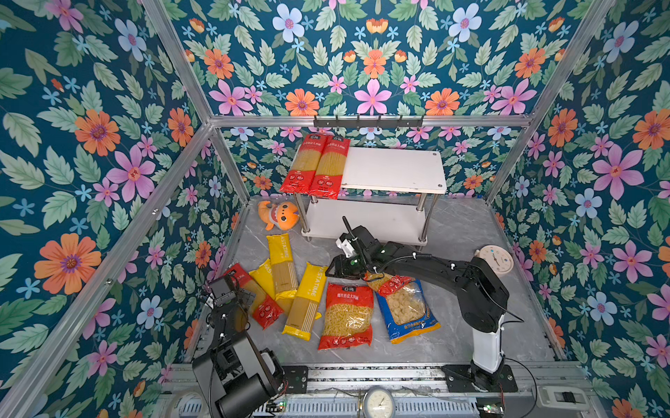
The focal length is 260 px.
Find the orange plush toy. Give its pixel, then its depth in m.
(285, 215), 1.052 m
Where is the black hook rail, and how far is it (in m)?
(336, 123), 0.939 m
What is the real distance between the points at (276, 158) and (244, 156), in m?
0.135
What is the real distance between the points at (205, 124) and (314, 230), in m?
0.563
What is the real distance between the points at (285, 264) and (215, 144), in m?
0.552
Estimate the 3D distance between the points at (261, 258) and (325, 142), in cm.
52.6
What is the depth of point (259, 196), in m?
1.276
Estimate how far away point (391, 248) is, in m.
0.667
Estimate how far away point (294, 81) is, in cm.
85.0
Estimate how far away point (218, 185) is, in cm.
106.6
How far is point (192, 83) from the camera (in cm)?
83.4
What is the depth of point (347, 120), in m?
0.944
